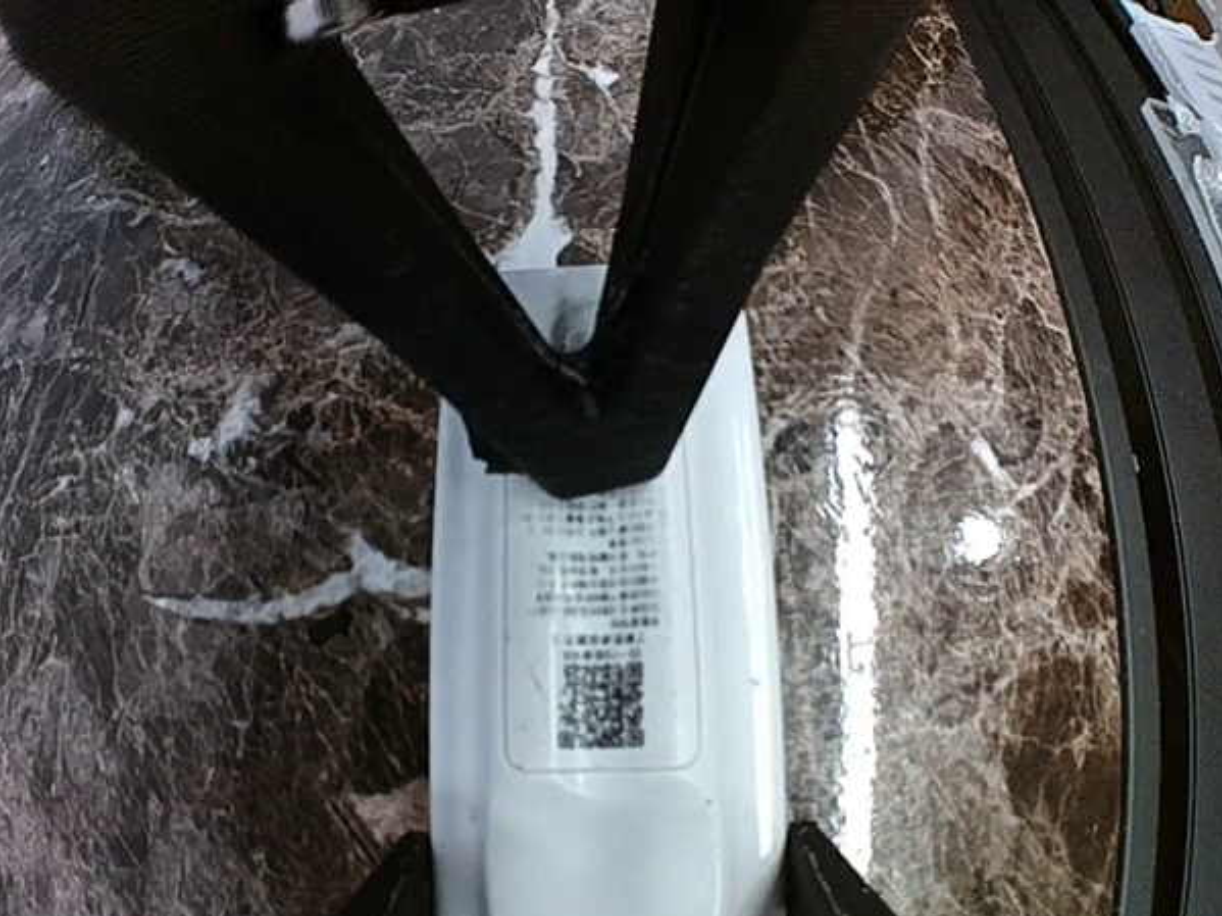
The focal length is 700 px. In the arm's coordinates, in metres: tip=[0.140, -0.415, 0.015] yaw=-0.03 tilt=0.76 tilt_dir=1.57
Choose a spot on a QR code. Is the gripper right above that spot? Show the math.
QR code: at (600, 702)
Where the gripper would land: (611, 863)
Gap right in the image ≈ -0.001 m
Gap up in the image ≈ 0.023 m
Image right, in the arm's axes = (cos(yaw), sin(yaw)) = (cos(-0.03), sin(-0.03)) = (1.000, -0.030)
Image up, in the arm's axes = (-sin(yaw), cos(yaw)) = (0.030, 1.000)
Move = gap right × image right + gap up × image up = -0.001 × (1.000, -0.030) + 0.023 × (0.030, 1.000) = (0.000, 0.023) m
New position = tip + move = (0.140, -0.415) + (0.000, 0.023) = (0.140, -0.392) m
Length of the move = √(0.000² + 0.023²) = 0.023 m
Lined up (within 0.02 m)? 0.023 ≥ 0.02, so no
